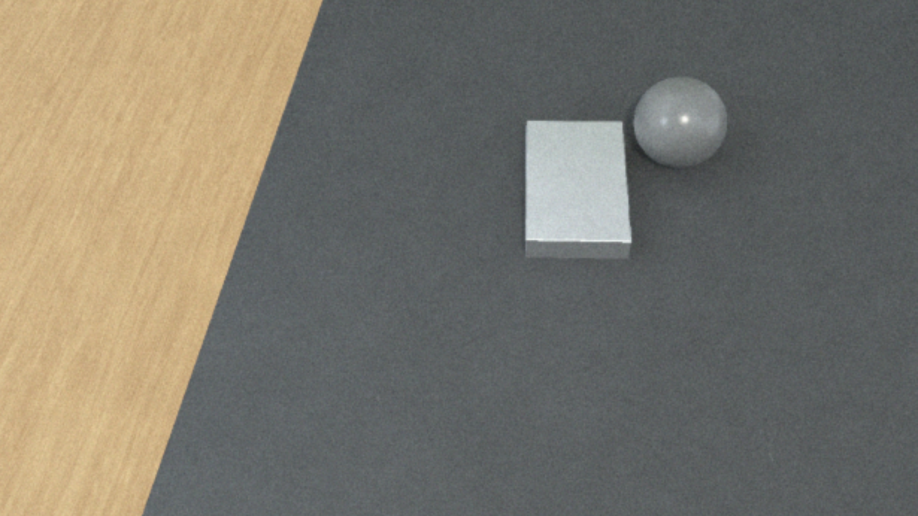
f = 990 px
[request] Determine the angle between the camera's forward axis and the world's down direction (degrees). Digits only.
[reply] 32
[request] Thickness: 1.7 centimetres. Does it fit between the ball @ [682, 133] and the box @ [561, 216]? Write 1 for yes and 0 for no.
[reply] 0
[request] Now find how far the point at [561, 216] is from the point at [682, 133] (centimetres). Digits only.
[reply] 10.3
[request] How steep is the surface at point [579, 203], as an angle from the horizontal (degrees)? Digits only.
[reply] 0
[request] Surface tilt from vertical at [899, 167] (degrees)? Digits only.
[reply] 90
